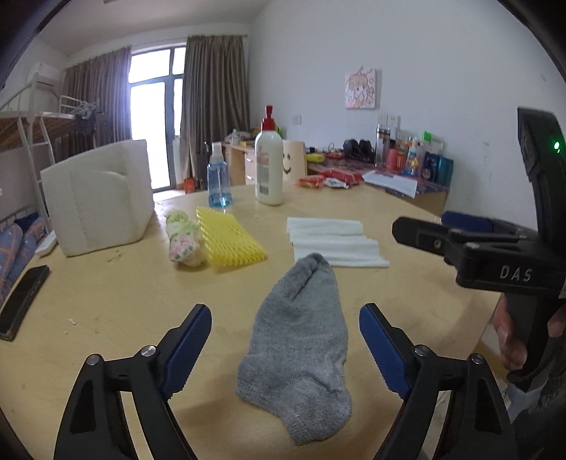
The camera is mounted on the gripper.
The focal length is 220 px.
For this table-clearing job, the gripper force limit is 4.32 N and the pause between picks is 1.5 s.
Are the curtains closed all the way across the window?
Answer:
No, they are open.
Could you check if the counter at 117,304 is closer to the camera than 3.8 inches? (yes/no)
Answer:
No.
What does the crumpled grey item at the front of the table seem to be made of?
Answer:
It seems to be made of soft fabric.
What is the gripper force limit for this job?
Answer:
The gripper force limit is 4.32 N.
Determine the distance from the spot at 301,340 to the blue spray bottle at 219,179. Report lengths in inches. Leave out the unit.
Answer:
13.5
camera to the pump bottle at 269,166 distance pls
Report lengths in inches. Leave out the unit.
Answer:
15.3
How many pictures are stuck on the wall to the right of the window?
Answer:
There is one picture on the wall.
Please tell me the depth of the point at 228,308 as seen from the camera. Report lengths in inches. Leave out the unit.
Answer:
7.5
